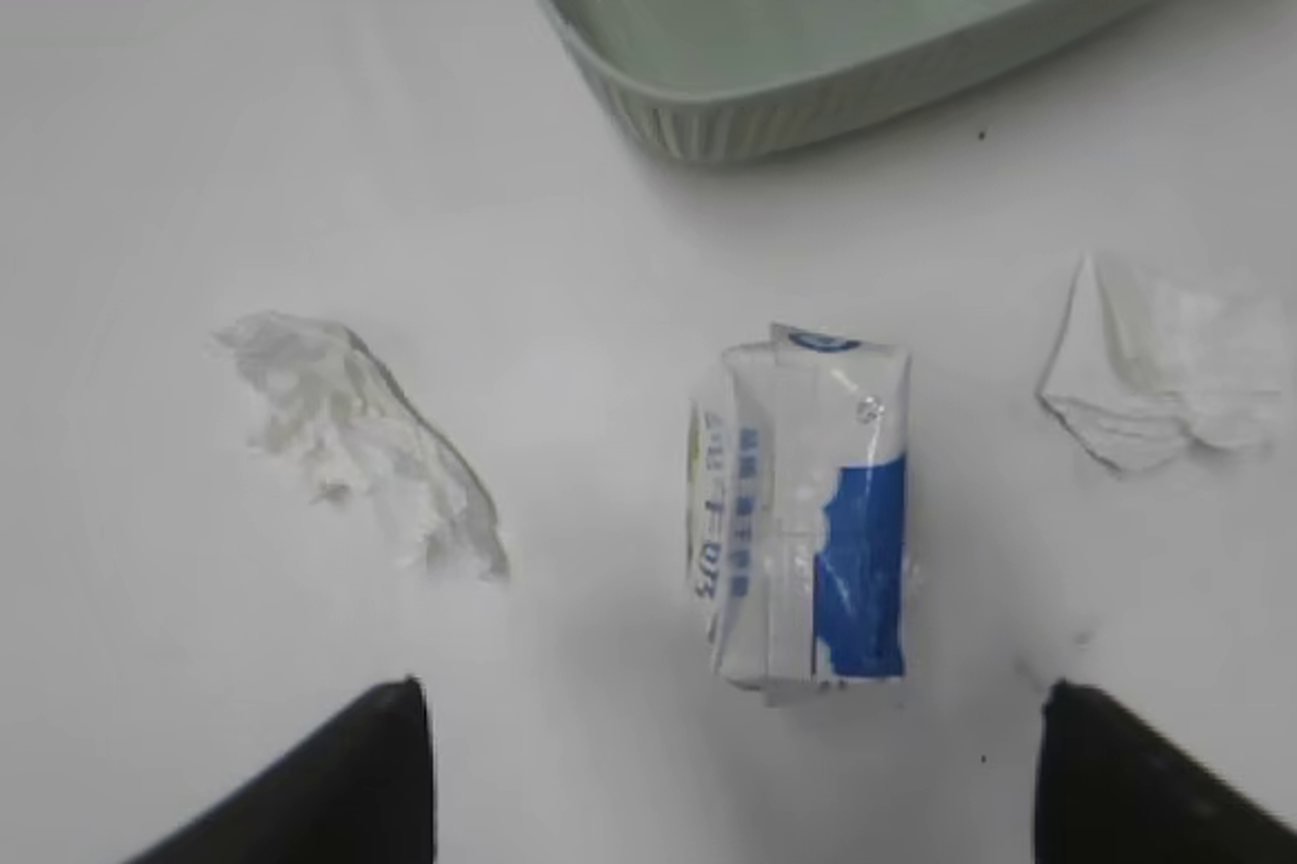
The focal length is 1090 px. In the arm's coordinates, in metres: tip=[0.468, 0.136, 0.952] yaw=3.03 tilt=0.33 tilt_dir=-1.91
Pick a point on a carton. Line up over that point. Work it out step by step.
Carton: pixel (800, 509)
Going straight down, the gripper lands at: (673, 556)
Error right in the picture ≈ 0.020 m
Error up in the picture ≈ 0.021 m
Picture right, in the arm's axes = (cos(yaw), sin(yaw)) = (cos(3.03), sin(3.03)) = (-0.994, 0.111)
Picture up, in the arm's axes = (-sin(yaw), cos(yaw)) = (-0.111, -0.994)
Move = error right × picture right + error up × picture up = 0.020 × (-0.994, 0.111) + 0.021 × (-0.111, -0.994) = (-0.022, -0.019) m
Target = tip + move = (0.468, 0.136) + (-0.022, -0.019) = (0.446, 0.117) m
Length of the move = √((-0.022)² + (-0.019)²) = 0.029 m
Lined up before moving (within 0.02 m)? 0.029 ≥ 0.02, so no
